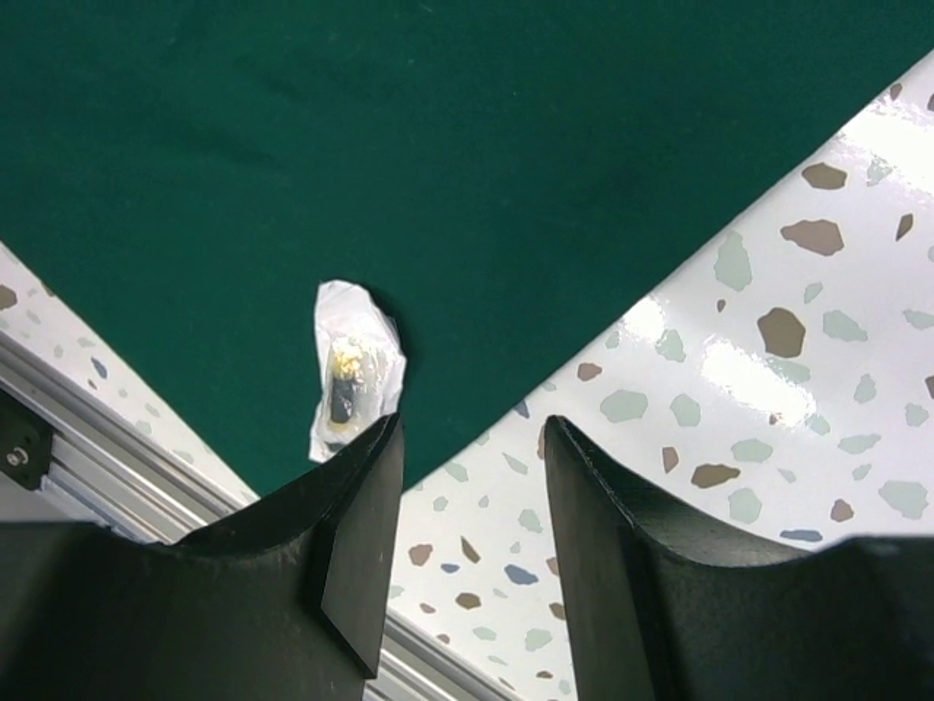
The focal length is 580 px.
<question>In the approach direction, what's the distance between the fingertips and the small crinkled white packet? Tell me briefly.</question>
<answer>Approximately 9.8 centimeters.</answer>
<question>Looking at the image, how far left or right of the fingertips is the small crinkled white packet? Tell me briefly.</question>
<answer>Just about 5.6 centimeters to the left.</answer>
